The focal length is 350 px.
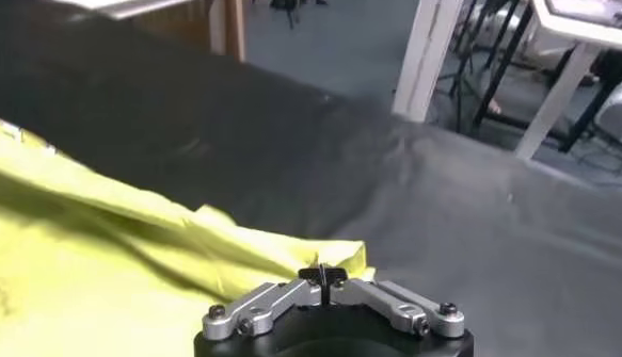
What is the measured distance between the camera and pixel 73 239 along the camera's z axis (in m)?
0.300

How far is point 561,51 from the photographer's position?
299.7 cm

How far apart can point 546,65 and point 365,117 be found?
3215mm

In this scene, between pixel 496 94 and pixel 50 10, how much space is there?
2.621 metres

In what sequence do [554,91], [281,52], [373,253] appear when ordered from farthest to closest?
1. [281,52]
2. [554,91]
3. [373,253]

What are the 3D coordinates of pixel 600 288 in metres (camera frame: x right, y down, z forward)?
(0.275, 0.105, 0.334)

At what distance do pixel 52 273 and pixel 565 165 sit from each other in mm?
2373

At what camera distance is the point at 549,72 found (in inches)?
114.97

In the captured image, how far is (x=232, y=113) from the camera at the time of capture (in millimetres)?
493

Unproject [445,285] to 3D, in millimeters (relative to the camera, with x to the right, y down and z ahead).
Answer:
(122, 97, 317)

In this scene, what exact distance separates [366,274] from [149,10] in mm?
985

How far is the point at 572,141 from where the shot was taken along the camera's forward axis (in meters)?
2.013

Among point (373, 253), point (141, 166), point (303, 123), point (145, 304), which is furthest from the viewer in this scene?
point (303, 123)

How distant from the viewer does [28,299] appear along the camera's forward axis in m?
0.257

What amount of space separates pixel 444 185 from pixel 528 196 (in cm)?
10.3

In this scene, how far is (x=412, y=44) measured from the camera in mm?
1073

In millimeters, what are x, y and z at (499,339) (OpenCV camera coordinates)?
(154, 132, 284)

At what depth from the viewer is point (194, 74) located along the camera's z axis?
0.571 metres

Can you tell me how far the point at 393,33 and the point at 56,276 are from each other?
365.7 centimetres

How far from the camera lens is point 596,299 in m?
0.324

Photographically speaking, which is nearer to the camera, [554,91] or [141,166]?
[141,166]

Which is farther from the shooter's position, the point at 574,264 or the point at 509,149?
the point at 509,149

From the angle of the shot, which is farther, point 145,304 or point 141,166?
point 141,166
